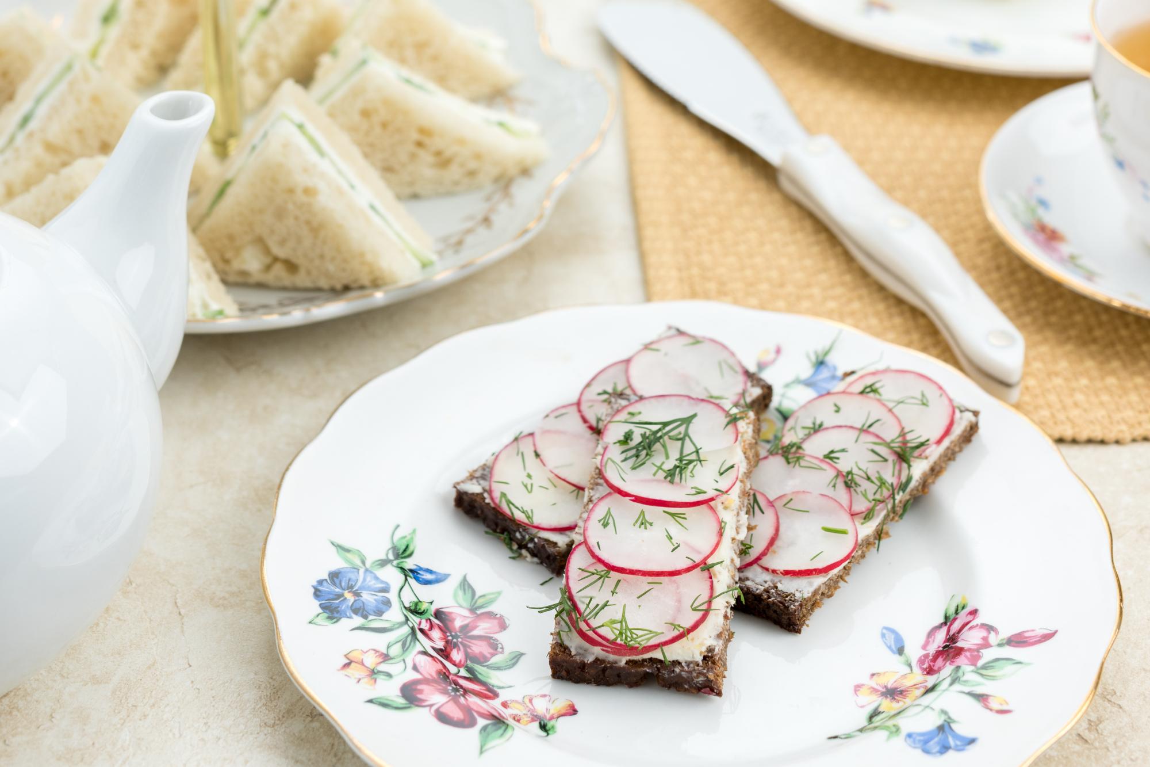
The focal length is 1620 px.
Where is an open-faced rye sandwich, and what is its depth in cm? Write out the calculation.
Position in the image: (635, 511)
Endpoints: (610, 680), (662, 335)
Size in pixels = √((662 - 610)² + (680 - 335)²) = 349 px
True size ≈ 8.4 cm
Depth = focal length · true size / size in pixels = 1620 · 8.4 / 349 = 39.0 cm
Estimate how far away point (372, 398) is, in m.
0.436
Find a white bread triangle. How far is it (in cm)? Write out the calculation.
Position in the image: (303, 208)
Endpoints: (223, 168), (430, 263)
Size in pixels = √((430 - 223)² + (263 - 168)²) = 228 px
True size ≈ 6.9 cm
Depth = focal length · true size / size in pixels = 1620 · 6.9 / 228 = 49.0 cm
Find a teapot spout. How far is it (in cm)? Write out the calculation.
Position in the image: (145, 220)
Endpoints: (154, 96), (156, 386)
Size in pixels = √((156 - 154)² + (386 - 96)²) = 290 px
True size ≈ 6.4 cm
Depth = focal length · true size / size in pixels = 1620 · 6.4 / 290 = 35.8 cm
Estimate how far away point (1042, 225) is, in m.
0.514
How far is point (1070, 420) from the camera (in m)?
0.467
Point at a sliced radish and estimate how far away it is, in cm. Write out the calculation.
Position in the image: (635, 603)
Endpoints: (567, 592), (706, 615)
Size in pixels = √((706 - 567)² + (615 - 592)²) = 141 px
True size ≈ 3.2 cm
Depth = focal length · true size / size in pixels = 1620 · 3.2 / 141 = 36.8 cm
